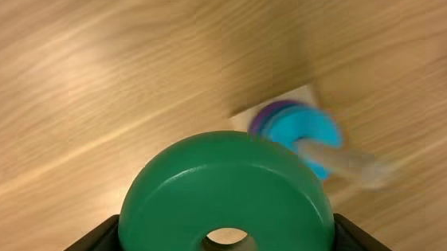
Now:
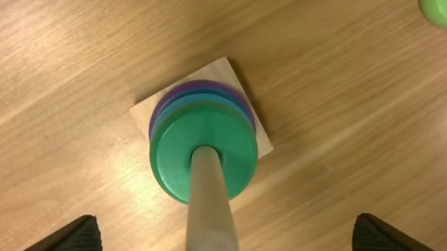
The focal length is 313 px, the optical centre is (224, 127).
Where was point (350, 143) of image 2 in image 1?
[401, 173]
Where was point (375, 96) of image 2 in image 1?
[422, 135]
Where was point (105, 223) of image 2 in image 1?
hidden
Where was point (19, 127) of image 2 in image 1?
[137, 134]
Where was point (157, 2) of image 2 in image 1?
[257, 49]
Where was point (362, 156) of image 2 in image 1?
[411, 185]
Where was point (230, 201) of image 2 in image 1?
hidden
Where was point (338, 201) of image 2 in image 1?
[389, 224]
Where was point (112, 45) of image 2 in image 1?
[219, 77]
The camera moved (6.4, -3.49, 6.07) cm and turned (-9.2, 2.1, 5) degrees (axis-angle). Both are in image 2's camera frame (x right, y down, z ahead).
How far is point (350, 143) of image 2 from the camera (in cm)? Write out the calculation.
Same point in image 1: (401, 173)
Lens distortion: small
Without the rotation = (401, 173) rotated by (9.2, -2.1, -5) degrees = (386, 107)
Disparity in x = 386 - 350 = 36 px
Pixels from centre = 386 - 224 = 162 px
Depth = (focal length * move right - pixels from centre * move ahead) / disparity = (313 * 6.4 - 162 * 6.07) / 36 = (2003.2 - 983.34) / 36 = 1019.86 / 36 = 28.3 cm
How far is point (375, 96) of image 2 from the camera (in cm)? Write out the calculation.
Same point in image 1: (422, 135)
Lens distortion: small
Without the rotation = (422, 135) rotated by (9.2, -2.1, -5) degrees = (407, 68)
Disparity in x = 407 - 375 = 32 px
Pixels from centre = 407 - 224 = 183 px
Depth = (focal length * move right - pixels from centre * move ahead) / disparity = (313 * 6.4 - 183 * 6.07) / 32 = (2003.2 - 1110.81) / 32 = 892.39 / 32 = 27.9 cm
